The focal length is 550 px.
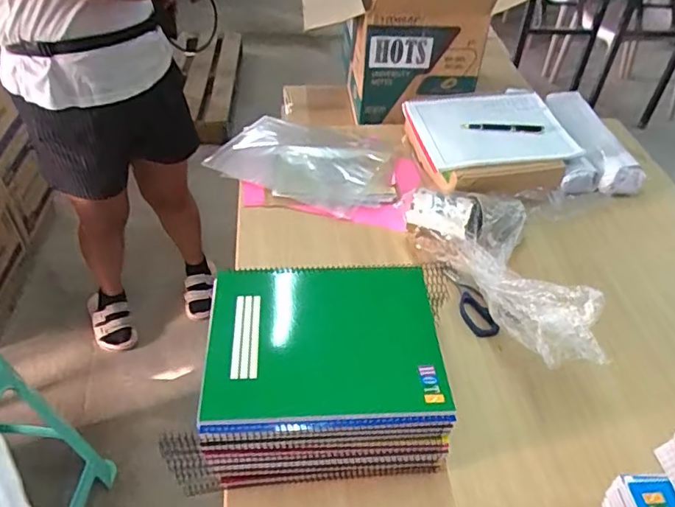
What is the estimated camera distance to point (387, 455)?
22.94 inches

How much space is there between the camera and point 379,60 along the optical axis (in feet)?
4.339

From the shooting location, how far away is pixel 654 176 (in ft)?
3.784

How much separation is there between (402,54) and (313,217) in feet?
1.777

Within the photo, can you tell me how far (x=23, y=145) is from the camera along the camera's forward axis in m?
2.051

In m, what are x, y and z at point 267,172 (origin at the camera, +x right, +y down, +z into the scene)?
(-0.143, -0.165, 1.119)

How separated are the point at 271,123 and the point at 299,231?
1.056 feet

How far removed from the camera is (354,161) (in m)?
1.102

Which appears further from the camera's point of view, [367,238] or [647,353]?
[367,238]

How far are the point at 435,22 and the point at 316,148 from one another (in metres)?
0.451

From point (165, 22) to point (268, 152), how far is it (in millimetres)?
403

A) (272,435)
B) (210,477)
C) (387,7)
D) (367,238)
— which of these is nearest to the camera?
(272,435)

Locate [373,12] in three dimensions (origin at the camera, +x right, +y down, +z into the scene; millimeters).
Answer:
(81, -545, 1234)

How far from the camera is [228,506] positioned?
1.987ft

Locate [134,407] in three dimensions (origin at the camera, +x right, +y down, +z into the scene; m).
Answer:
(-0.691, 0.522, 1.859)

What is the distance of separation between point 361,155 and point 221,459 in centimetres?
72.6

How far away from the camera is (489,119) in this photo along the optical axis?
3.630ft

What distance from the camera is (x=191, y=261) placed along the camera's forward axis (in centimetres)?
222.9

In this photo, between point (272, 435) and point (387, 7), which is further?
point (387, 7)

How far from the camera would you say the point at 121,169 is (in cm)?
135.3

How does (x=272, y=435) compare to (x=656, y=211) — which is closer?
(x=272, y=435)

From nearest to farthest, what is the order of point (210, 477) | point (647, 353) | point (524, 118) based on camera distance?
point (210, 477)
point (647, 353)
point (524, 118)

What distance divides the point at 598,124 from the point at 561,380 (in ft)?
2.249
